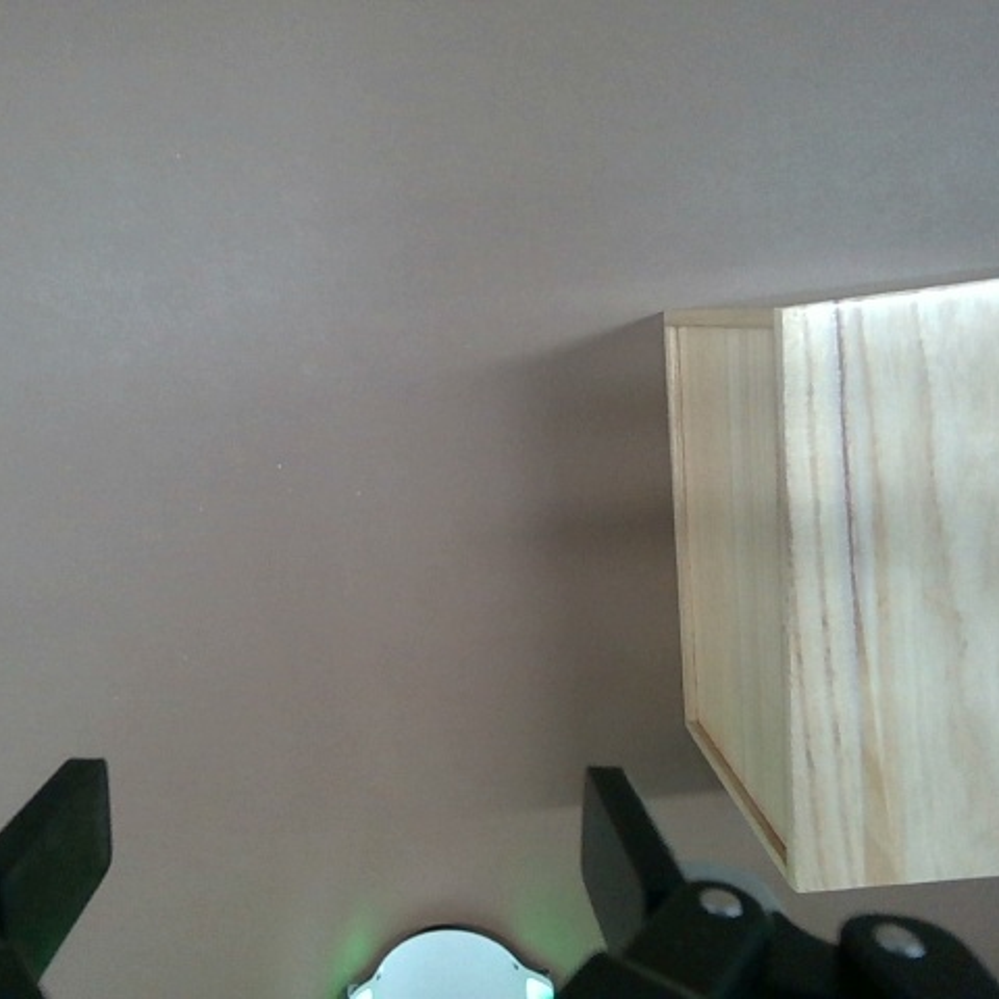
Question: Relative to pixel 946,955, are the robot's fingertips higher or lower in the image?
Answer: higher

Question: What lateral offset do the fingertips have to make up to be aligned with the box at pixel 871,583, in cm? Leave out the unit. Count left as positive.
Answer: -26.6

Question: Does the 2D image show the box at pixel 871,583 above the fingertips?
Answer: yes

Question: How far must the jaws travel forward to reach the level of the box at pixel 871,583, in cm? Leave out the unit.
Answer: 27.0

